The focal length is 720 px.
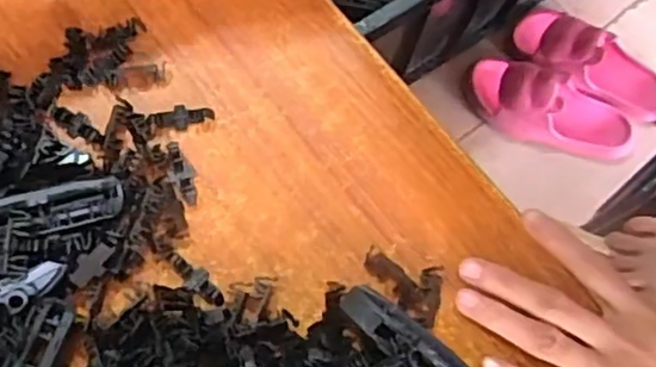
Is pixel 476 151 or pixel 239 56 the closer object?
pixel 239 56

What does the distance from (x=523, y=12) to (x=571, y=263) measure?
2.646 feet

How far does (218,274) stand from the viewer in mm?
373

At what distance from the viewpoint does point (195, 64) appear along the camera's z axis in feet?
1.317

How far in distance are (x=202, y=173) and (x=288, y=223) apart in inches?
2.11

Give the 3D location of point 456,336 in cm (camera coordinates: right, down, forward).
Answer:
(6.5, 7.8, 37.3)

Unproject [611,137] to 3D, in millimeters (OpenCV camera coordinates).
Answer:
(397, -65, 1026)

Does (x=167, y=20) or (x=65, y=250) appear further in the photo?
(x=167, y=20)

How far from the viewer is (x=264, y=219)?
1.254 ft

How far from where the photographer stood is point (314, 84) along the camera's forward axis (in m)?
0.404

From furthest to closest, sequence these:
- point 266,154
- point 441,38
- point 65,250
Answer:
1. point 441,38
2. point 266,154
3. point 65,250

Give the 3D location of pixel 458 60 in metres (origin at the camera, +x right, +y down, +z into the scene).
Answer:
(0.193, -0.183, 1.072)

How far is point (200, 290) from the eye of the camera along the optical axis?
1.207ft

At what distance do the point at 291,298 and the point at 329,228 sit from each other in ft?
0.138

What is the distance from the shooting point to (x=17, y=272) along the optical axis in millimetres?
342

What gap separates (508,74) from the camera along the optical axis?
1.035 m

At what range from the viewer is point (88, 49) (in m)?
0.396

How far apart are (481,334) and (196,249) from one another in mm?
153

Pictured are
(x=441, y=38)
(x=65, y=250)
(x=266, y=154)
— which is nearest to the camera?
(x=65, y=250)

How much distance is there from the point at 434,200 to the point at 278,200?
0.275 feet

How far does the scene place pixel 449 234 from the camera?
384 mm

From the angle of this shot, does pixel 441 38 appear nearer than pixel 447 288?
No

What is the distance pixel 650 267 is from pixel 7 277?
0.477 metres
